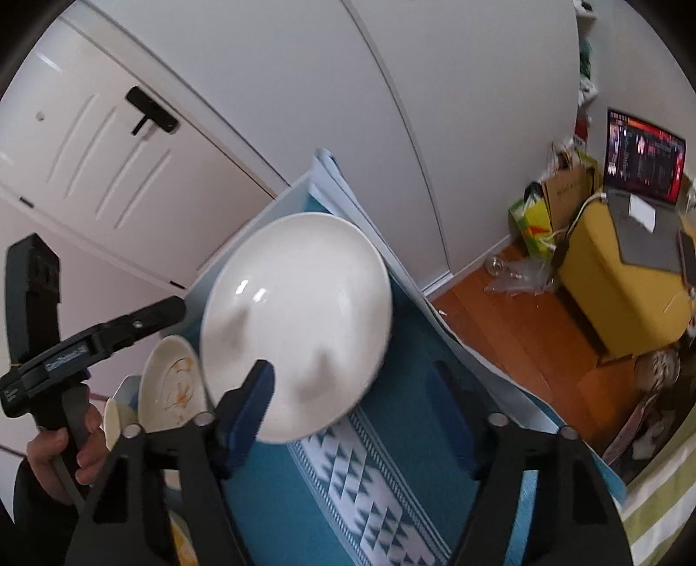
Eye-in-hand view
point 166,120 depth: 592 mm
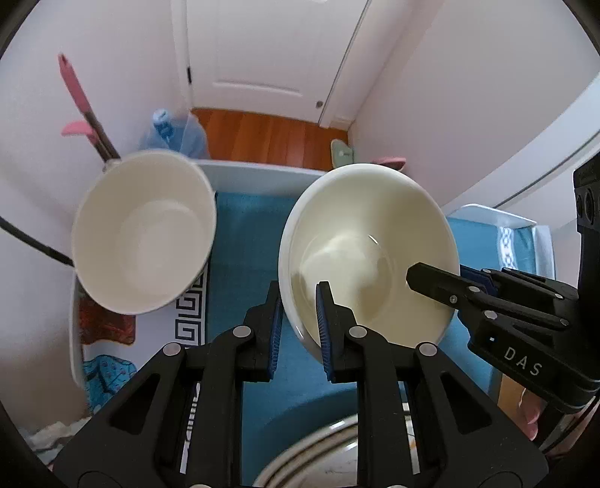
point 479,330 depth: 83 mm
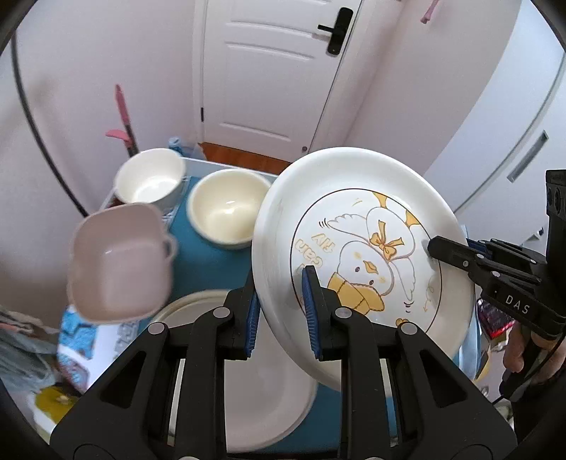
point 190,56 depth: 768 mm
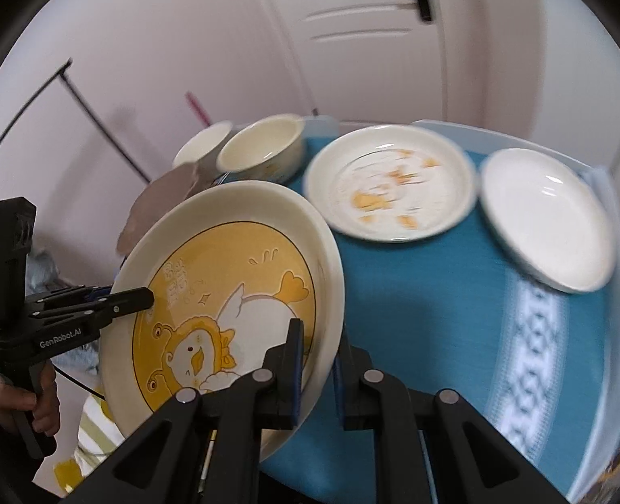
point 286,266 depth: 155 mm
